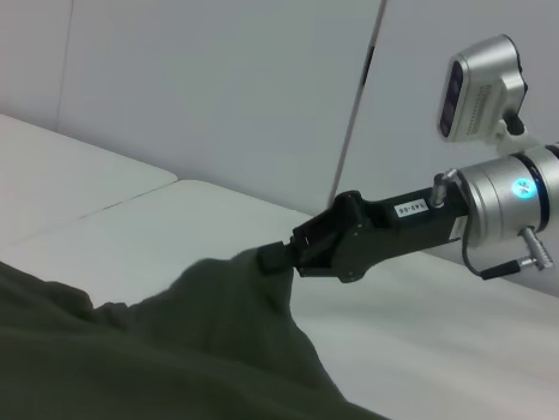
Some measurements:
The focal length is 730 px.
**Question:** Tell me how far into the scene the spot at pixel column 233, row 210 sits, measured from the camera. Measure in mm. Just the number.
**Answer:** 809

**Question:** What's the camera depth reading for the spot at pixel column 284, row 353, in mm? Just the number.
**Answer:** 496

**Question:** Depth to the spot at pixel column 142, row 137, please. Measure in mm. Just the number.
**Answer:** 911

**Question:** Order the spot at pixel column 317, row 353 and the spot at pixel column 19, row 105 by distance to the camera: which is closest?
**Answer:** spot at pixel column 317, row 353

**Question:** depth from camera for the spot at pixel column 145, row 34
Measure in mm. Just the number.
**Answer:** 874

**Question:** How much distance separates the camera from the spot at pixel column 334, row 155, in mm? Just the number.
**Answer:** 836

